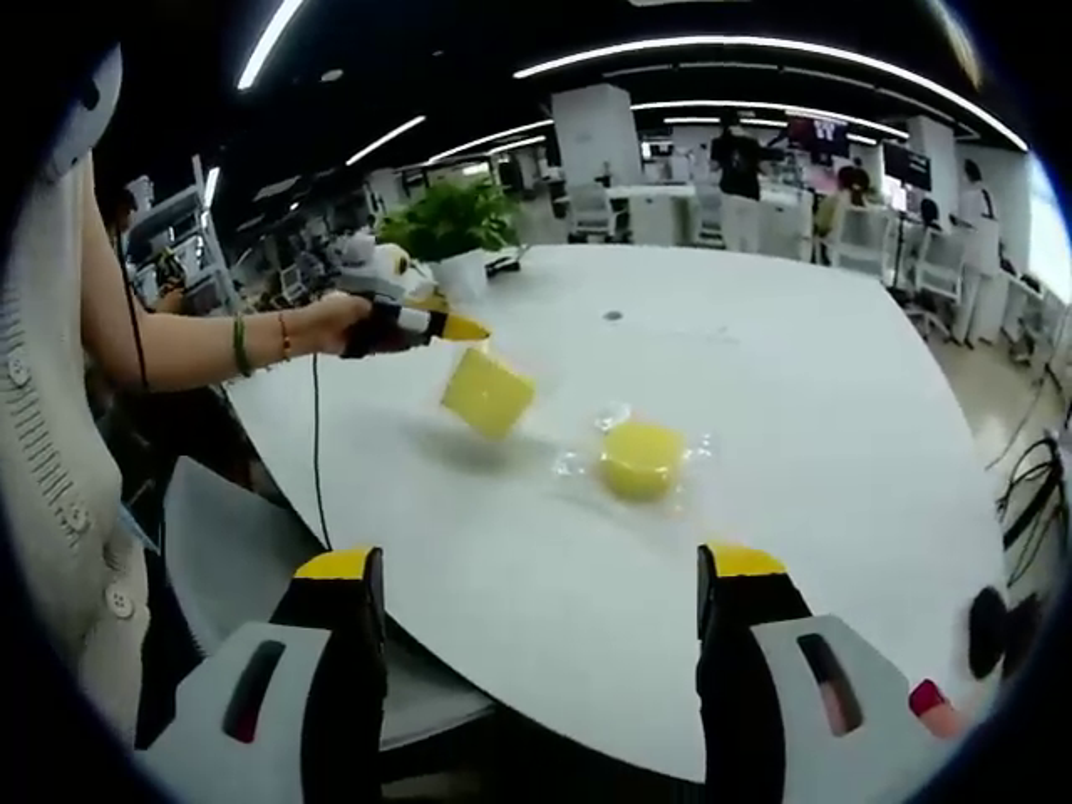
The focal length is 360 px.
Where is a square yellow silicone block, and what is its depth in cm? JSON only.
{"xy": [486, 394], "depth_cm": 39.0}
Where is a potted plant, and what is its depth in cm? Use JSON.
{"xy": [448, 226], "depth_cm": 75.4}
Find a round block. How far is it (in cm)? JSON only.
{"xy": [642, 459], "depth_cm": 31.4}
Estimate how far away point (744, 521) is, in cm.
26.8
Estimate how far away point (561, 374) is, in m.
0.52
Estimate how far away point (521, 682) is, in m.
0.20
